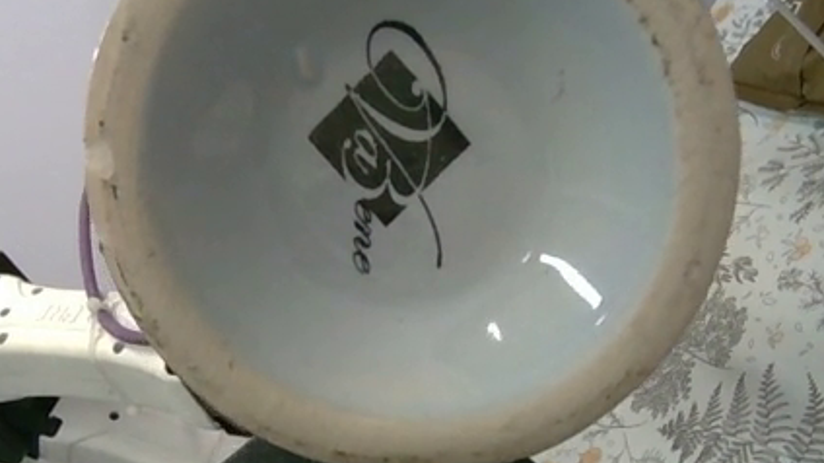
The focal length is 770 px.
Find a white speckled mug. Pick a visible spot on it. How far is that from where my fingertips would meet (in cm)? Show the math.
Where the fingertips would meet: pixel (386, 369), depth ≈ 14.9 cm
White speckled mug: pixel (412, 125), depth ≈ 8.9 cm
Ahead = object depth − fingertip depth = 8.9 − 14.9 = -6.0 cm
Right of the fingertips ≈ 0.4 cm
Down from the fingertips ≈ -3.6 cm
Total distance = √(ahead² + right² + down²) = √((-6.0)² + 0.4² + (-3.6)²) = 7.0 cm
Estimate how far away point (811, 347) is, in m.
0.45
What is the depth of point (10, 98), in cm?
74.3
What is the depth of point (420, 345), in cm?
8.8
